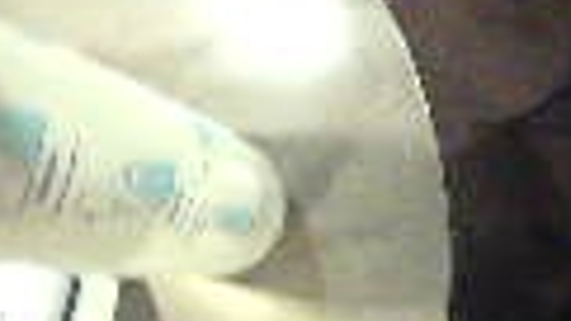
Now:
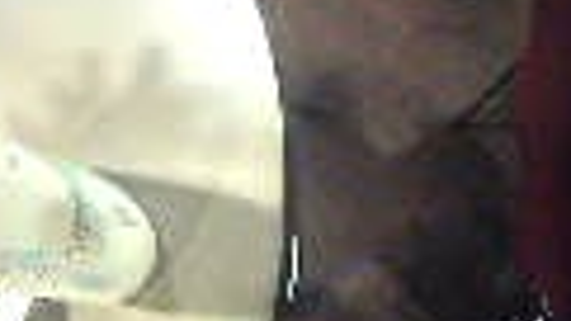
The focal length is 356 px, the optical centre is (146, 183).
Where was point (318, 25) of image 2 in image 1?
hidden
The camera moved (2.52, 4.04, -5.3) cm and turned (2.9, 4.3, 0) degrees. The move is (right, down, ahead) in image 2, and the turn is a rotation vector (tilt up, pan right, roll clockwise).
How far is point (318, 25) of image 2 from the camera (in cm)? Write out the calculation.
Match in image 1: hidden, so can't triangulate
Estimated depth ≈ 93.7 cm
